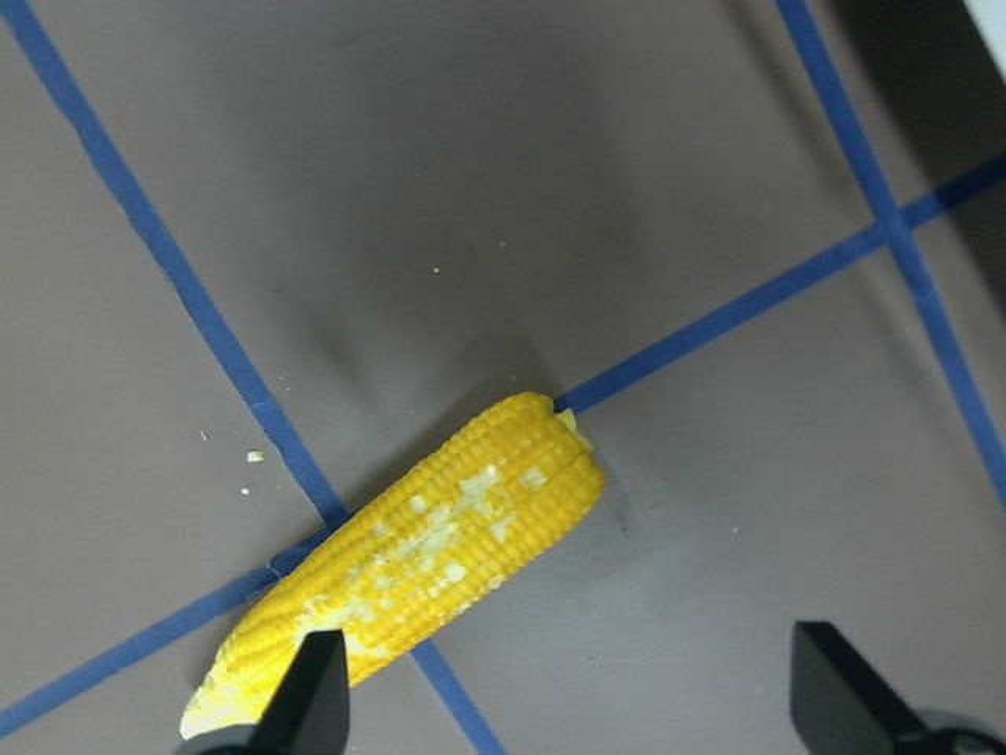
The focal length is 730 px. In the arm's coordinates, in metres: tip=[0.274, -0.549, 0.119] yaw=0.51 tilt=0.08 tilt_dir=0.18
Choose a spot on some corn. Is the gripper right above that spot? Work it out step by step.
Corn: pixel (511, 483)
Where the gripper would land: (529, 523)
Offset right in the picture ≈ -0.006 m
Offset up in the picture ≈ 0.014 m
Picture right, in the arm's axes = (cos(yaw), sin(yaw)) = (cos(0.51), sin(0.51)) = (0.873, 0.488)
Picture up, in the arm's axes = (-sin(yaw), cos(yaw)) = (-0.488, 0.873)
Move = offset right * picture right + offset up * picture up = -0.006 * (0.873, 0.488) + 0.014 * (-0.488, 0.873) = (-0.012, 0.009) m
Goal = tip + move = (0.274, -0.549) + (-0.012, 0.009) = (0.262, -0.540) m
Distance to move = sqrt((-0.012)^2 + 0.009^2) = 0.015 m
Lined up (within 0.02 m)? 0.015 < 0.02, so yes
